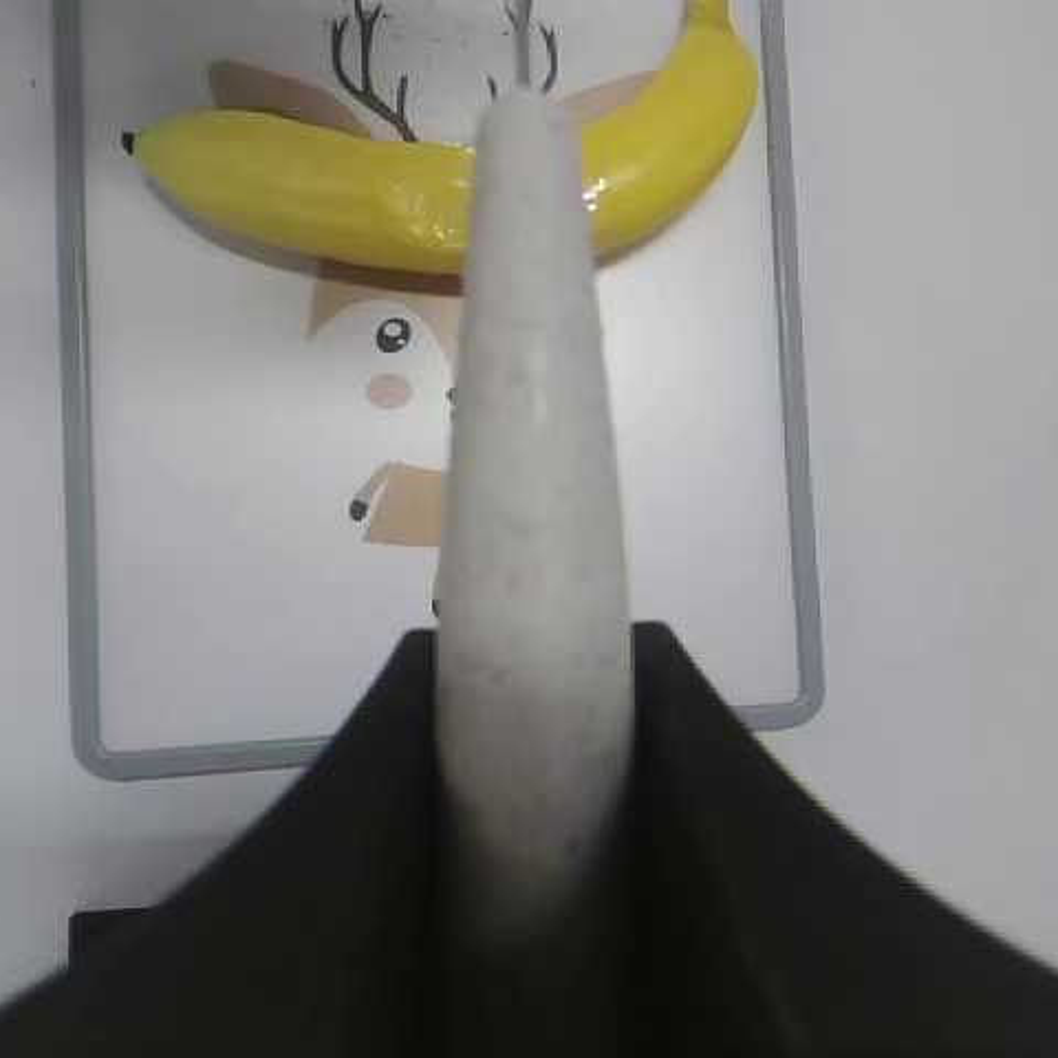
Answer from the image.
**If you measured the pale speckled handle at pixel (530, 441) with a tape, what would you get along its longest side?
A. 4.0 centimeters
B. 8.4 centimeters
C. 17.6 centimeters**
B

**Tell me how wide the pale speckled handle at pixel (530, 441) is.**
1.7 centimeters

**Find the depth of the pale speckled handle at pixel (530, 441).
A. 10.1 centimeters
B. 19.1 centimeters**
A

